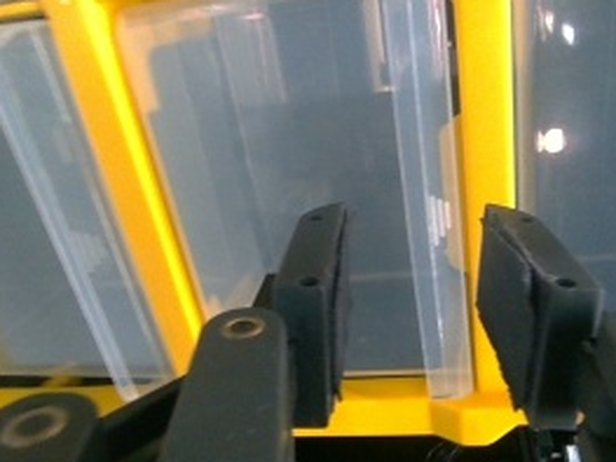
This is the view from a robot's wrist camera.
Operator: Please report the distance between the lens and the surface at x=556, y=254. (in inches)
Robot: Roughly 3.2 in from the viewpoint.
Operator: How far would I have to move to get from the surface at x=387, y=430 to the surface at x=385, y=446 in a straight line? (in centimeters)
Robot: It comes to 114.9 cm.
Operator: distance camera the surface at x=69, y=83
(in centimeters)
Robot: About 13.5 cm from the camera.
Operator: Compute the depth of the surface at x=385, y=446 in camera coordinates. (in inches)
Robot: Depth: 47.2 in.
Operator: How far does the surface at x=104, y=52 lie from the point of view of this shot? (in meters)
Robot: 0.132 m, roughly.
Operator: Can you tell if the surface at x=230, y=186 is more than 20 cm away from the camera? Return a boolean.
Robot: False
